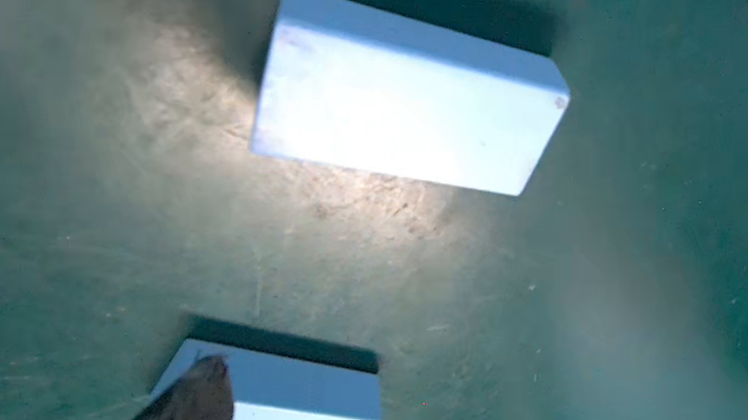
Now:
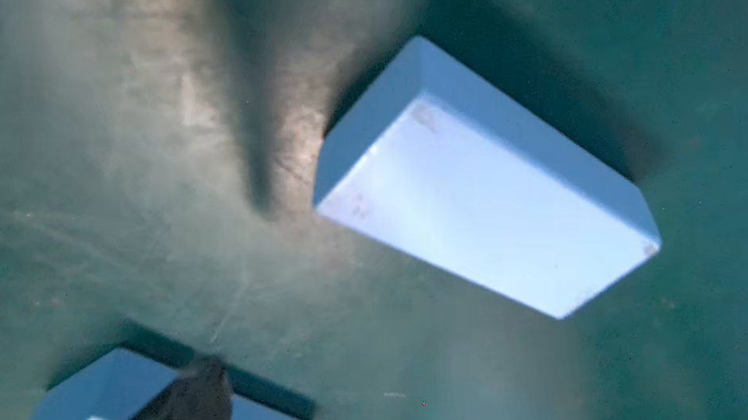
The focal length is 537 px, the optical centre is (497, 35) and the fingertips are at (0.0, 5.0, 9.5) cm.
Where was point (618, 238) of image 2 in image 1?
[528, 100]
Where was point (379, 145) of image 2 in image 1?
[270, 77]
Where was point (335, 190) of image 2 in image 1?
[257, 130]
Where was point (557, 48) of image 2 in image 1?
out of view
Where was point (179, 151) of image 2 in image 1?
[152, 147]
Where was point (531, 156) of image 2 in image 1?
[412, 50]
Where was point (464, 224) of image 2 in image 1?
[379, 128]
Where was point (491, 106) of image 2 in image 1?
[357, 18]
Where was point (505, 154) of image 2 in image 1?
[386, 55]
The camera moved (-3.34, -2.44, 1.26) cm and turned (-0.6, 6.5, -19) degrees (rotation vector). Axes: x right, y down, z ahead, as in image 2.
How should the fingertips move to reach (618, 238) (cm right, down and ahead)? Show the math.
Same point in image 1: (528, 100)
Lens distortion: small
Without the rotation = (528, 100) rotated by (0.6, -6.5, 19) degrees = (446, 91)
Parallax in x = 446 - 618 = -172 px
Pixels from centre = 446 - 497 = -51 px
Depth = (focal length × move right - pixels from centre × move ahead) / parallax = (537 × (-3.34) - (-51) × 1.26) / (-172) = (-1793.58 - (-64.26)) / (-172) = -1729.32 / (-172) = 10.1 cm
Right of the camera ≈ 2.3 cm
Down from the camera ≈ 3.6 cm
Offset = (right, down, depth) - fingertips = (2.3, 3.6, 10.1) - (0.0, 5.0, 9.5) = (2.3, -1.4, 0.6) cm
Between the fingers? maybe
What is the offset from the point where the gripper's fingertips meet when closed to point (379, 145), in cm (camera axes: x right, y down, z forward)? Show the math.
Same point in image 1: (270, 77)
Lens distortion: small
Without the rotation = (270, 77) rotated by (0.6, -6.5, 19) degrees = (195, -17)
Parallax in x = 195 - 379 = -184 px
Pixels from centre = 195 - 497 = -302 px
Depth = (focal length × move right - pixels from centre × move ahead) / parallax = (537 × (-3.34) - (-302) × 1.26) / (-184) = (-1793.58 - (-380.52)) / (-184) = -1413.06 / (-184) = 7.7 cm
Right of the camera = (x - centre x) × depth / focal length = (379 - 497) × 7.7 / 537 = -1.7 cm
Down from the camera = (y - centre y) × depth / focal length = (145 - 35) × 7.7 / 537 = 1.6 cm
Offset = (right, down, depth) - fingertips = (-1.7, 1.6, 7.7) - (0.0, 5.0, 9.5) = (-1.7, -3.4, -1.8) cm
Between the fingers? no
